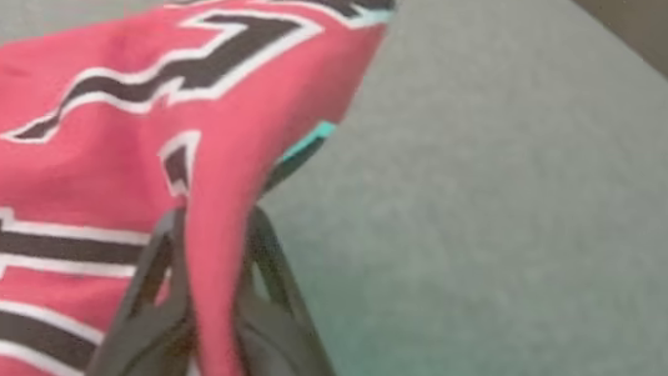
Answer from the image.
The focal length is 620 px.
Tell me the distance from the camera to the surface at x=425, y=98. In m, please. No need to be exact.
=> Roughly 0.24 m
Distance of the surface at x=651, y=231 from the lens? In m, please. No need to be exact.
=> Roughly 0.21 m
When you look at this photo, can you tell me which of the two, the surface at x=411, y=51 or the surface at x=488, y=232, is positioned farther away from the camera that took it?
=> The surface at x=411, y=51
Estimate the distance between the camera and the surface at x=468, y=124. In m, please. No need to be exact.
=> Roughly 0.24 m
Compute the depth of the surface at x=400, y=96 in camera coordinates. In m, please. No need to be exact.
=> Roughly 0.24 m
How far does the surface at x=562, y=49 lie from the point of view of this shot? In m, please. No need to be exact.
=> Roughly 0.28 m
